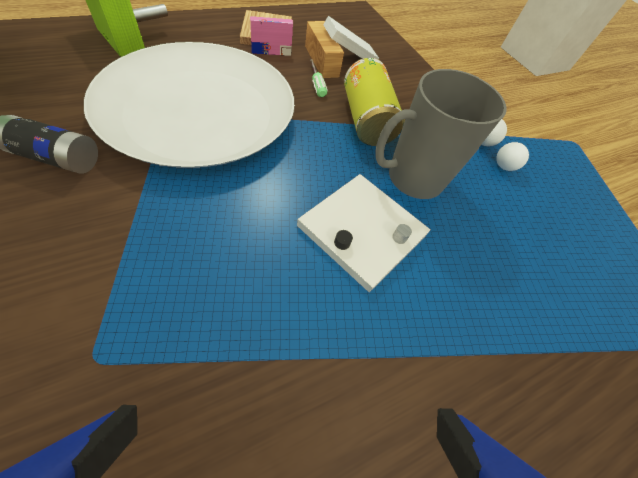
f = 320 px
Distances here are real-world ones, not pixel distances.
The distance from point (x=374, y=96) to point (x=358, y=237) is 7.9 inches.
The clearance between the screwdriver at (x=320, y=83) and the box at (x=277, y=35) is 1.6 inches.
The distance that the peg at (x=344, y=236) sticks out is 0.5 inches.
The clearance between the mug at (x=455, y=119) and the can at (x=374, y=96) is 0.6 inches.
